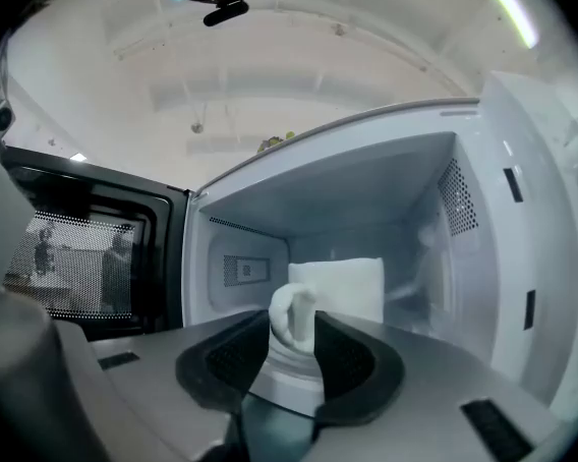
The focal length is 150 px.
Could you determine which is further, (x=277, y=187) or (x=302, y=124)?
(x=302, y=124)

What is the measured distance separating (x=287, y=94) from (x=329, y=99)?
0.752 meters

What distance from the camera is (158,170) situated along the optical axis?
2.502 m

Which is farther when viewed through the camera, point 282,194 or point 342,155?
point 282,194

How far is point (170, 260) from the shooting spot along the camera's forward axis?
0.164m

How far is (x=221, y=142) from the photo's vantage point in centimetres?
316.4

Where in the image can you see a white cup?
[336, 286]

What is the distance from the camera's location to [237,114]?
8.225 feet

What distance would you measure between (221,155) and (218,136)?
0.598m

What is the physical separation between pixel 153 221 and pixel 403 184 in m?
0.293

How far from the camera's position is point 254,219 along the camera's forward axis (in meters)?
0.246

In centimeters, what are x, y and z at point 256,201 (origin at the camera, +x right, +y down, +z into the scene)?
(-3.9, -3.6, 18.6)

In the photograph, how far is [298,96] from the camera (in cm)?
223.2

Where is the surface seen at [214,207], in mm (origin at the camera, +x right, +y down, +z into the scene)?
(-99, -32, 192)

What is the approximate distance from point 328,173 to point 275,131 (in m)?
3.612

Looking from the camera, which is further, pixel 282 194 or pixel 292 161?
pixel 282 194

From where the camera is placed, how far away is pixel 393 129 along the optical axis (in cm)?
8.9

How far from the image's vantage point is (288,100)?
90.87 inches
